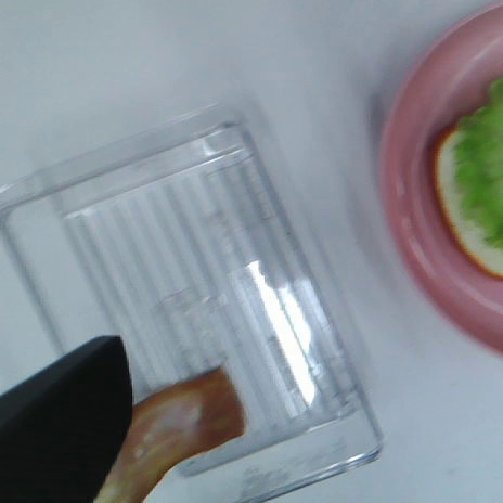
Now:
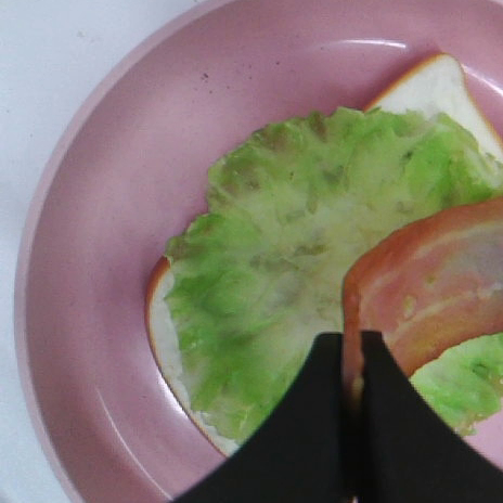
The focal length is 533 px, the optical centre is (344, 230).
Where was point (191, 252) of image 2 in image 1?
[472, 126]
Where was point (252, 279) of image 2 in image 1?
[501, 146]
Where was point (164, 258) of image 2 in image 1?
[448, 132]
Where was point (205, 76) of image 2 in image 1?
[492, 38]
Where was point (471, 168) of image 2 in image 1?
out of view
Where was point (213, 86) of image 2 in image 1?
[494, 44]
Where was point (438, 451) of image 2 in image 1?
on the gripper
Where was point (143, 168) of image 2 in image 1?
[445, 82]
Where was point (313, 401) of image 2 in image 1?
on the gripper
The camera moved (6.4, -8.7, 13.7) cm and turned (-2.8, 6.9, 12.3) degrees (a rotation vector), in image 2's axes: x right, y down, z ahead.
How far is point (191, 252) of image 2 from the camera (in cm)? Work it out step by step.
Match in image 1: (472, 126)
Lens distortion: small
Without the rotation = (472, 126) rotated by (2.8, -6.9, -12.3) degrees = (380, 83)
Parallax in x = 380 − 191 = 189 px
Pixels from centre = 380 − 344 = 36 px
Depth = (focal length × move right − pixels from centre × move ahead) / parallax = (533 × 6.4 − 36 × 13.7) / 189 = (3411.2 − 493.2) / 189 = 2918 / 189 = 15.4 cm
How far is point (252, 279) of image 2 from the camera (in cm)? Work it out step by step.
Match in image 1: (501, 146)
Lens distortion: small
Without the rotation = (501, 146) rotated by (2.8, -6.9, -12.3) degrees = (411, 97)
Parallax in y = 97 − 279 = -182 px
Pixels from centre = 97 − 230 = -133 px
Depth = (focal length × move down − pixels from centre × move ahead) / parallax = (533 × (-8.7) − (-133) × 13.7) / (-182) = (-4637.1 − (-1822.1)) / (-182) = -2815 / (-182) = 15.5 cm
